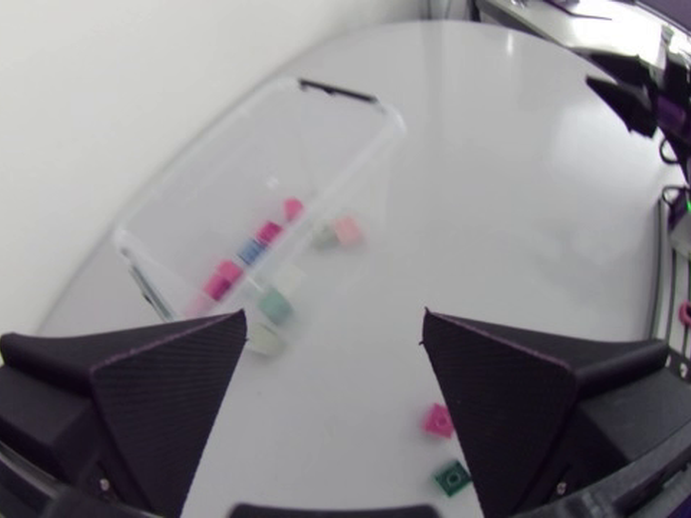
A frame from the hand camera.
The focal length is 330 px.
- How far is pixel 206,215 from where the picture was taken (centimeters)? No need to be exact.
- 37 centimeters
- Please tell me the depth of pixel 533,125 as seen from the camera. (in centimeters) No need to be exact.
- 49 centimeters
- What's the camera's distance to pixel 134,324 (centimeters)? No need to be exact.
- 43 centimeters
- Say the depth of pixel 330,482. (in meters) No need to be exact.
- 0.29 meters
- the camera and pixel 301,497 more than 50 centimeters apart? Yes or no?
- No
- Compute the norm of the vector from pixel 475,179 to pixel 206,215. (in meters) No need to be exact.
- 0.38 meters
